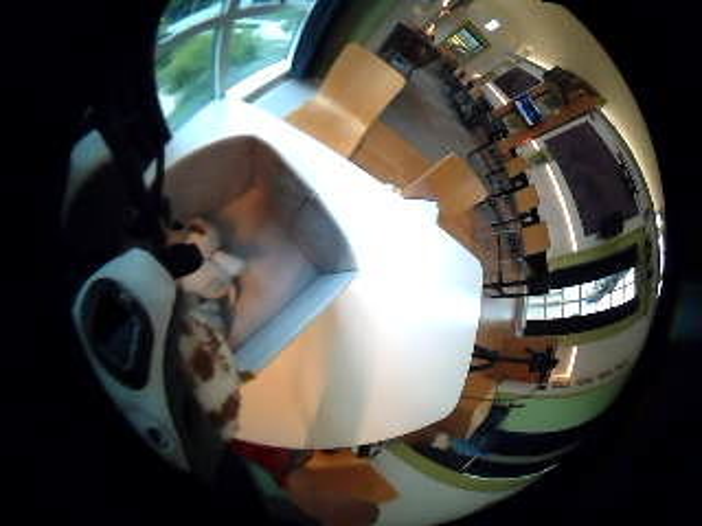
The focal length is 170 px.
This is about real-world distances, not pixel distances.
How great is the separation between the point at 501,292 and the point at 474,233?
91.2 cm

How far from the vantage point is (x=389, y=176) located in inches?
60.77

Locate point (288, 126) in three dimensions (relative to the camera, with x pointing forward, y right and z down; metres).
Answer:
(0.350, -0.182, -0.339)

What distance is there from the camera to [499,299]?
1.97m

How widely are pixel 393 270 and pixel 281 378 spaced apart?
0.37 metres

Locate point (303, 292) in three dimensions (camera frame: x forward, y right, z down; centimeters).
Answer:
(28.1, -9.3, 7.1)

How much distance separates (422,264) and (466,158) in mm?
3358

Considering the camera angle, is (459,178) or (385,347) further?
(459,178)

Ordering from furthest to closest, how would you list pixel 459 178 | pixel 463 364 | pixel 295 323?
pixel 459 178
pixel 463 364
pixel 295 323

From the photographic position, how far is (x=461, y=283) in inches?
22.57

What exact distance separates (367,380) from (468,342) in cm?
49.4

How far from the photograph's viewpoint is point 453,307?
1.728 feet

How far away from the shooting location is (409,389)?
1.269 ft

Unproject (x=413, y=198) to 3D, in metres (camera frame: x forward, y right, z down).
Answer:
(0.904, 0.330, -0.316)

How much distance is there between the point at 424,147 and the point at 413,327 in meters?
2.45

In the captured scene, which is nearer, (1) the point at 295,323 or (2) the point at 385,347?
(1) the point at 295,323

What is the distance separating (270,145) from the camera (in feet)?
0.58

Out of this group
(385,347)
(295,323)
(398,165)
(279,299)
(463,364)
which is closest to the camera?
(295,323)

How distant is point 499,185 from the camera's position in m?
2.49

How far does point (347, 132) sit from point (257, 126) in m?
0.65

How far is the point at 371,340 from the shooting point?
0.37m

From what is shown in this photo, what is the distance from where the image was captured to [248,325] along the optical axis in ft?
0.80
